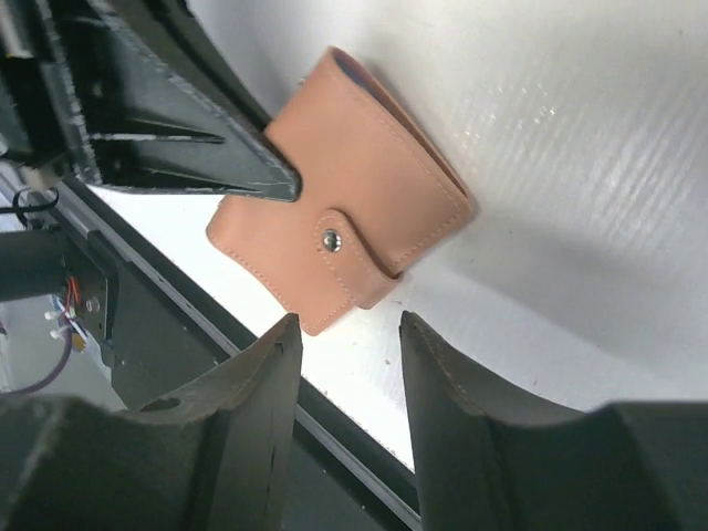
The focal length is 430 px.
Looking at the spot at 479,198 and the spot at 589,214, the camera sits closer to the spot at 589,214.
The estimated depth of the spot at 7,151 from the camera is 155mm.
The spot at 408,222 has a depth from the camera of 155mm.
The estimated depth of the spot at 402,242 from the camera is 160mm.
